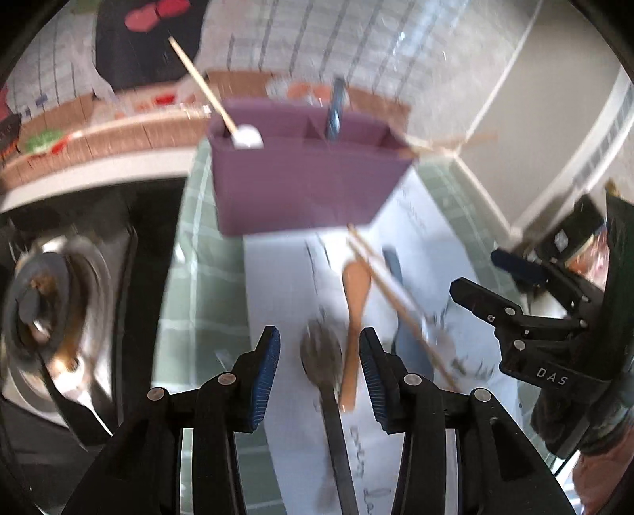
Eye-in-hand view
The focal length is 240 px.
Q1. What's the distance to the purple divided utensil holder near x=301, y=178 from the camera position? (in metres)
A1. About 0.184 metres

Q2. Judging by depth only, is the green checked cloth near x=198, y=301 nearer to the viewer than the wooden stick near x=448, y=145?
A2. Yep

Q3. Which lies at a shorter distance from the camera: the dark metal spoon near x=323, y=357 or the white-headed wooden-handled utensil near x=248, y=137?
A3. The white-headed wooden-handled utensil

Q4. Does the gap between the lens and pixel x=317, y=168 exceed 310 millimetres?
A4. Nope

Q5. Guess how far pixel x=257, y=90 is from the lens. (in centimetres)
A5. About 25.3 centimetres

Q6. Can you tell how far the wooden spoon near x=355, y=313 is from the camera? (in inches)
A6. About 8.3 inches

